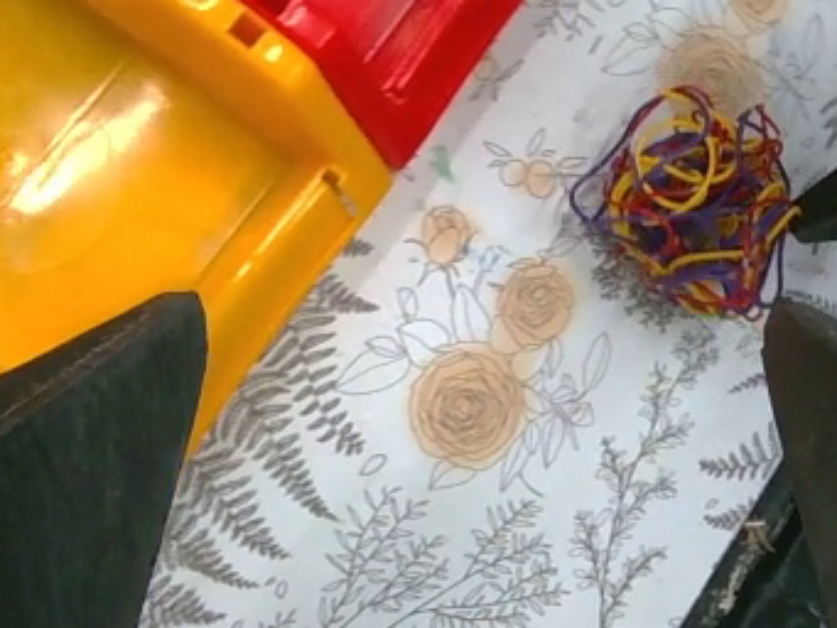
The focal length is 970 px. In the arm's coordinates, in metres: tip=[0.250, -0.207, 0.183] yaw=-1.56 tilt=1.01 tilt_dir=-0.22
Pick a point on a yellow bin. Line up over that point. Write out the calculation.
Yellow bin: at (8, 128)
Going straight down, the gripper lands at: (312, 305)
Offset right in the picture: about -0.088 m
Offset up in the picture: about 0.051 m
Picture right, in the arm's axes = (cos(yaw), sin(yaw)) = (cos(-1.56), sin(-1.56)) = (0.011, -1.000)
Picture up, in the arm's axes = (-sin(yaw), cos(yaw)) = (1.000, 0.011)
Move = offset right * picture right + offset up * picture up = -0.088 * (0.011, -1.000) + 0.051 * (1.000, 0.011) = (0.050, 0.089) m
Goal = tip + move = (0.250, -0.207) + (0.050, 0.089) = (0.300, -0.118) m
Distance to move = sqrt(0.050^2 + 0.089^2) = 0.102 m
Lined up before the move (within 0.02 m)? 0.102 >= 0.02, so no
